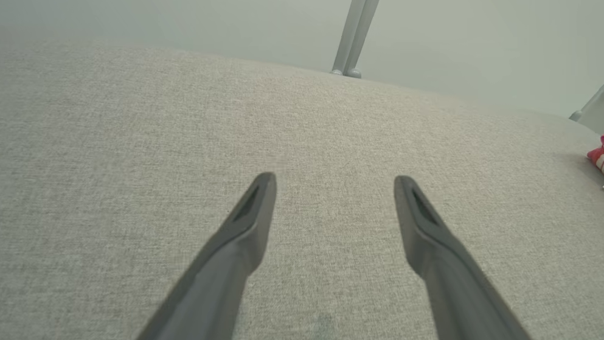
The distance from the camera to pixel <142, 5> is 0.537m.
Between pixel <320, 153> and pixel <27, 218>, the lens is nearest to pixel <27, 218>.
From the viewpoint of this photo, pixel <373, 240> is 0.188m away.
The depth of pixel <126, 264> is 0.149m.
The distance between the camera and pixel <394, 293> comes out to 0.166m.
As the crow flies, pixel <27, 218> to pixel <142, 5> is 0.517m.
A string stretched from pixel <126, 264> to pixel <373, 240> would measure 0.137m.
